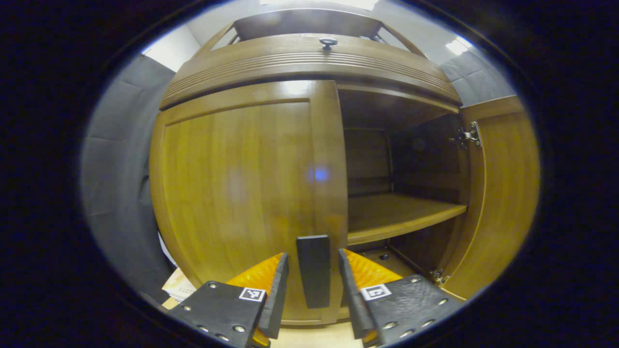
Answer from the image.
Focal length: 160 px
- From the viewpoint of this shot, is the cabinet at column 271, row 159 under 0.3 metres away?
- Yes
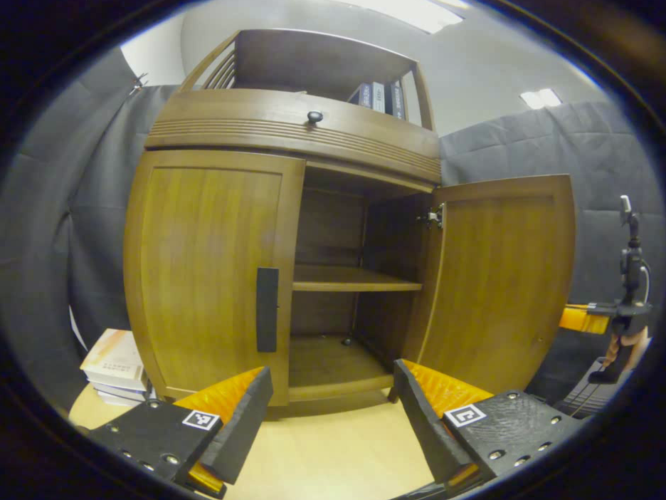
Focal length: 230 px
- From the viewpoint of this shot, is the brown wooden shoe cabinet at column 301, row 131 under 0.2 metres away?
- No
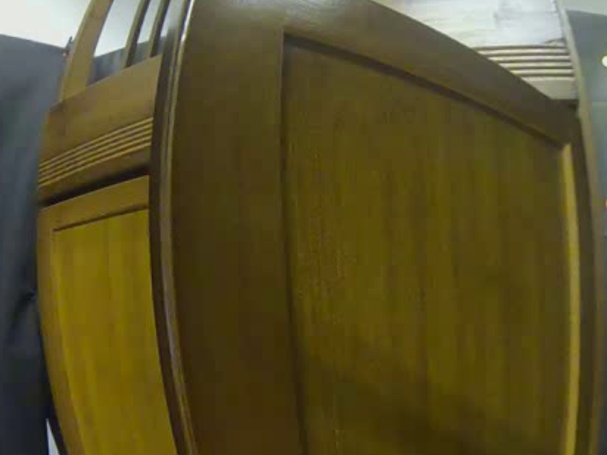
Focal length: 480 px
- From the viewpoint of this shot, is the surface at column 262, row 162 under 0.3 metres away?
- Yes
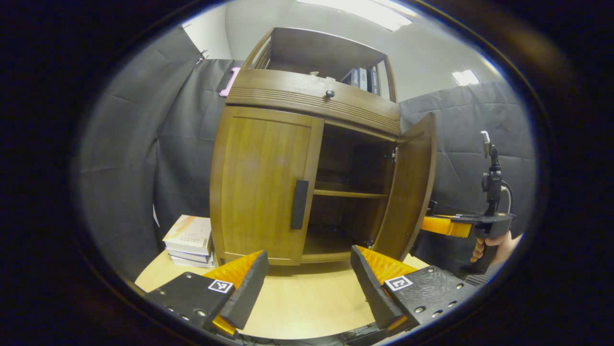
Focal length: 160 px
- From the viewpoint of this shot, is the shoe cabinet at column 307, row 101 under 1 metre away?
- Yes
